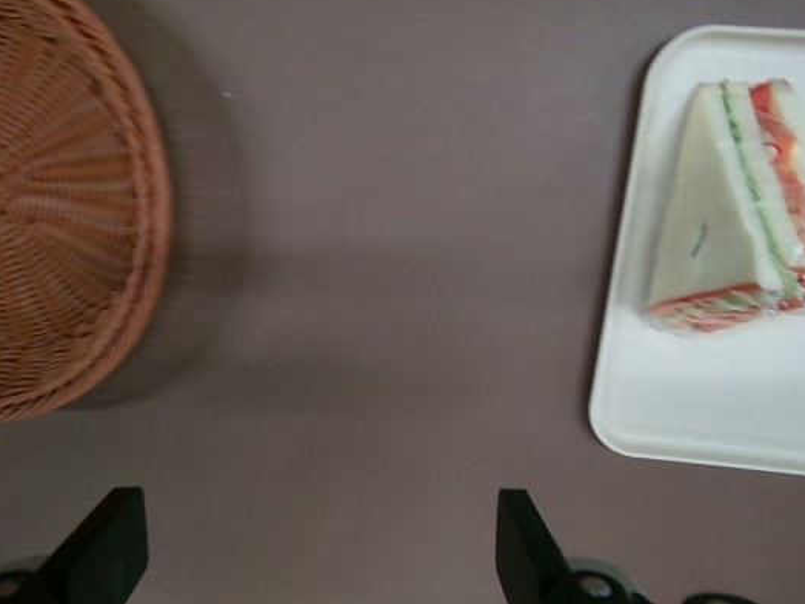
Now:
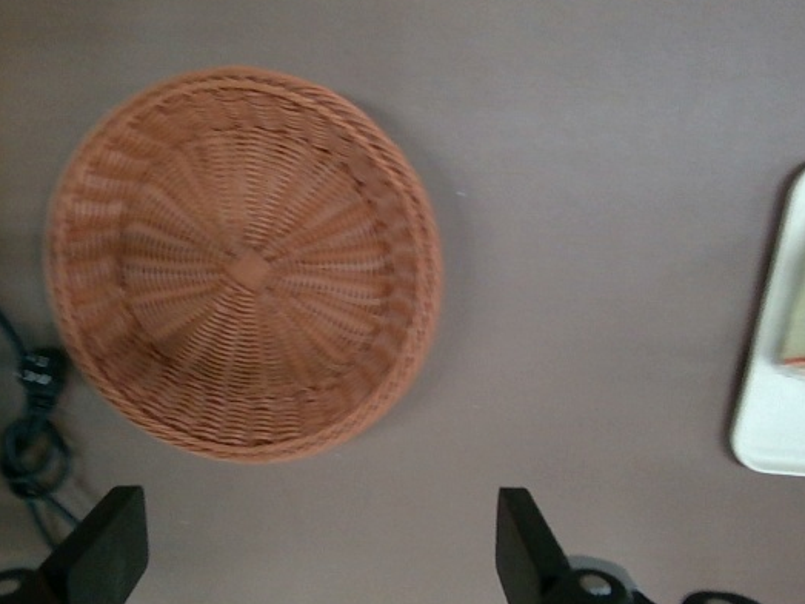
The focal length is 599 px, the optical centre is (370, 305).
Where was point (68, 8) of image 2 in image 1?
out of view
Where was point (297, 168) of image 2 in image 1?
[20, 63]
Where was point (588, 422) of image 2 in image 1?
[408, 387]
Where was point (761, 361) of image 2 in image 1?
[621, 309]
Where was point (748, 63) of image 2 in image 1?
out of view
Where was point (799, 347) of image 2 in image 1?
[662, 287]
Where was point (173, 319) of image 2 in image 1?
out of view
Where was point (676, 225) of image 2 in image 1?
[500, 130]
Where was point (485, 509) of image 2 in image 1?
[292, 491]
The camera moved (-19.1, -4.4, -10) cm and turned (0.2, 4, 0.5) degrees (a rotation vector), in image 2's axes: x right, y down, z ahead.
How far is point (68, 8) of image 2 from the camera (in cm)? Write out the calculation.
Match in image 1: out of view, so can't triangulate
Depth ~ 44.9 cm
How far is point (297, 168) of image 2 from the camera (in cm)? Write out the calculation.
Match in image 1: (20, 63)
Lens distortion: small
Corrected for the turn = (20, 63) rotated by (-0.2, -4, -0.5) degrees = (-40, 58)
Disparity in x = -40 - 297 = -337 px
Pixels from centre = -40 - 370 = -410 px
Depth = (focal length * move right - pixels from centre * move ahead) / disparity = (599 * (-19.1) - (-410) * (-10)) / (-337) = (-11440.9 - 4100) / (-337) = -15540.9 / (-337) = 46.1 cm
